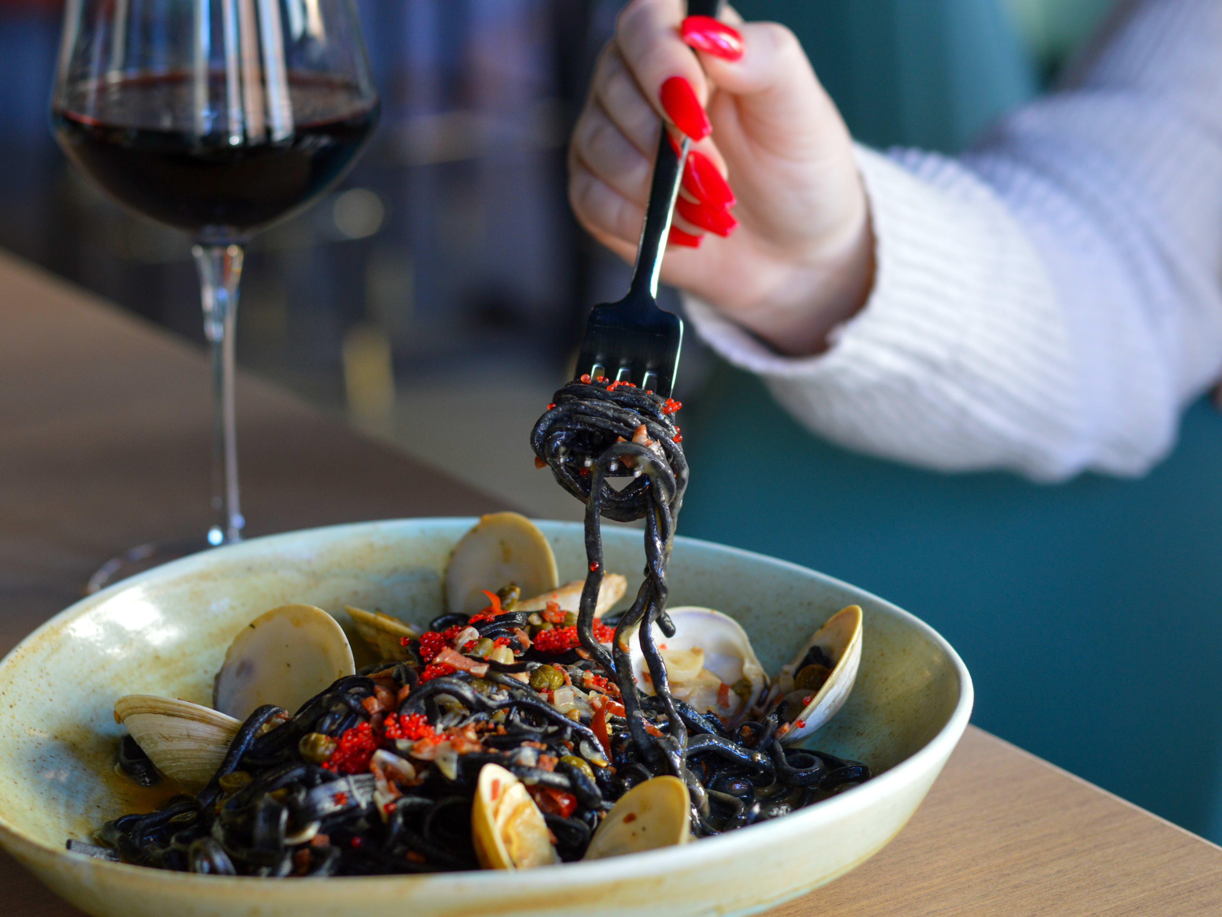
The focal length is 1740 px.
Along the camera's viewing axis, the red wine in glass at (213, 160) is 51.6 cm out.
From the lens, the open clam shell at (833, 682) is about 42.6 cm away.
